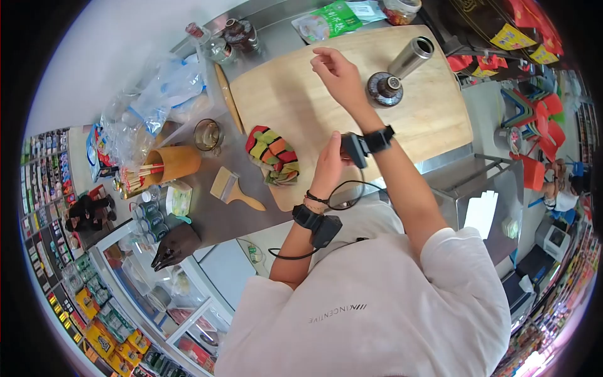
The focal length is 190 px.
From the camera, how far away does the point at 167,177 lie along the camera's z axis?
608 millimetres

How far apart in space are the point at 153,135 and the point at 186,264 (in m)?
0.859

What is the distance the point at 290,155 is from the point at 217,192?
0.331m

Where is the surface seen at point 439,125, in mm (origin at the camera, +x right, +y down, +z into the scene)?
(456, -251, 557)

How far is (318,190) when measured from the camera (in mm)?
351

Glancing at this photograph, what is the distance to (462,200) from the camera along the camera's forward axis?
94.3 cm

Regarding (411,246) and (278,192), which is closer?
(411,246)

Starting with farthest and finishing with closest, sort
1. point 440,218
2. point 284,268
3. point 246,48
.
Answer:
point 246,48
point 284,268
point 440,218

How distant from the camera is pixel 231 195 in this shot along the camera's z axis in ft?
2.139

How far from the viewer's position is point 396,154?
30.7cm

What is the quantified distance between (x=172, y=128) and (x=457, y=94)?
1161 mm

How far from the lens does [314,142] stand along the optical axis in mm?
575

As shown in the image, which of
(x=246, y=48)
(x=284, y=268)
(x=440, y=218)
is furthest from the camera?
(x=246, y=48)

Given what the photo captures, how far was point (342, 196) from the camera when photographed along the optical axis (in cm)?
63.4

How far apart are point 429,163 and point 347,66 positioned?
52.7 centimetres

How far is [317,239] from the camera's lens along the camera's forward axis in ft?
1.216

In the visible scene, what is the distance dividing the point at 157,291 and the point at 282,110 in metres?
1.828

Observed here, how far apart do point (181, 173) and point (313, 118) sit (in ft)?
1.729

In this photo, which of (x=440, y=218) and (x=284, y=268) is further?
(x=284, y=268)

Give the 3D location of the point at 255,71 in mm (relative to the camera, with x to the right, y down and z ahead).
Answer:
(-199, -424, 540)

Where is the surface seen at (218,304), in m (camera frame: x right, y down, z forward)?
(-0.622, 0.714, 1.005)

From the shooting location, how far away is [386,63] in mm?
500

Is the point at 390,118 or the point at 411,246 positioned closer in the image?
the point at 411,246
